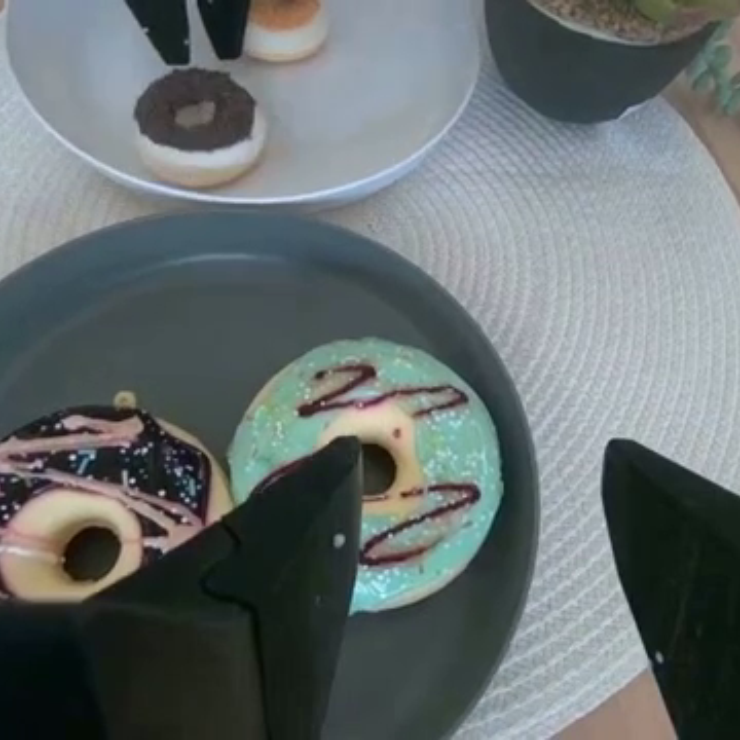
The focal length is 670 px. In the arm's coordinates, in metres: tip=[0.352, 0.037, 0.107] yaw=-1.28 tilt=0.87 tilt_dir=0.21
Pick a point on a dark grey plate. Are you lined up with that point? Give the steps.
Dark grey plate: pixel (169, 309)
Where the gripper would land, going straight down: (432, 586)
Offset right in the image ≈ -0.093 m
Offset up in the image ≈ 0.095 m
Image right, in the arm's axes = (cos(yaw), sin(yaw)) = (cos(-1.28), sin(-1.28)) = (0.287, -0.958)
Image up, in the arm's axes = (-sin(yaw), cos(yaw)) = (0.958, 0.287)
Move = offset right × image right + offset up × image up = -0.093 × (0.287, -0.958) + 0.095 × (0.958, 0.287) = (0.064, 0.116) m
Target = tip + move = (0.352, 0.037) + (0.064, 0.116) = (0.416, 0.153) m
Length of the move = √(0.064² + 0.116²) = 0.132 m
Lined up (within 0.02 m)? 0.132 ≥ 0.02, so no
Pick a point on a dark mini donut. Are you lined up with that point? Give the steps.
Dark mini donut: pixel (188, 89)
Where the gripper would land, going straight down: (432, 586)
Offset right in the image ≈ -0.097 m
Offset up in the image ≈ 0.184 m
Image right, in the arm's axes = (cos(yaw), sin(yaw)) = (cos(-1.28), sin(-1.28)) = (0.287, -0.958)
Image up, in the arm's axes = (-sin(yaw), cos(yaw)) = (0.958, 0.287)
Move = offset right × image right + offset up × image up = -0.097 × (0.287, -0.958) + 0.184 × (0.958, 0.287) = (0.148, 0.146) m
Target = tip + move = (0.352, 0.037) + (0.148, 0.146) = (0.500, 0.183) m
Length of the move = √(0.148² + 0.146²) = 0.208 m
Lined up (within 0.02 m)? 0.208 ≥ 0.02, so no
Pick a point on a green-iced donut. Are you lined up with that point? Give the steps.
Green-iced donut: pixel (366, 389)
Where the gripper would land, going straight down: (432, 586)
Offset right in the image ≈ -0.021 m
Offset up in the image ≈ 0.055 m
Image right, in the arm's axes = (cos(yaw), sin(yaw)) = (cos(-1.28), sin(-1.28)) = (0.287, -0.958)
Image up, in the arm's axes = (-sin(yaw), cos(yaw)) = (0.958, 0.287)
Move = offset right × image right + offset up × image up = -0.021 × (0.287, -0.958) + 0.055 × (0.958, 0.287) = (0.047, 0.036) m
Target = tip + move = (0.352, 0.037) + (0.047, 0.036) = (0.399, 0.073) m
Length of the move = √(0.047² + 0.036²) = 0.059 m
Lined up (within 0.02 m)? 0.059 ≥ 0.02, so no
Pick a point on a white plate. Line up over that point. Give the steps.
White plate: pixel (360, 103)
Where the gripper would land, going straight down: (432, 586)
Offset right in the image ≈ -0.031 m
Offset up in the image ≈ 0.207 m
Image right, in the arm's axes = (cos(yaw), sin(yaw)) = (cos(-1.28), sin(-1.28)) = (0.287, -0.958)
Image up, in the arm's axes = (-sin(yaw), cos(yaw)) = (0.958, 0.287)
Move = offset right × image right + offset up × image up = -0.031 × (0.287, -0.958) + 0.207 × (0.958, 0.287) = (0.189, 0.089) m
Target = tip + move = (0.352, 0.037) + (0.189, 0.089) = (0.541, 0.126) m
Length of the move = √(0.189² + 0.089²) = 0.209 m
Already lined up (within 0.02 m)? 0.209 ≥ 0.02, so no
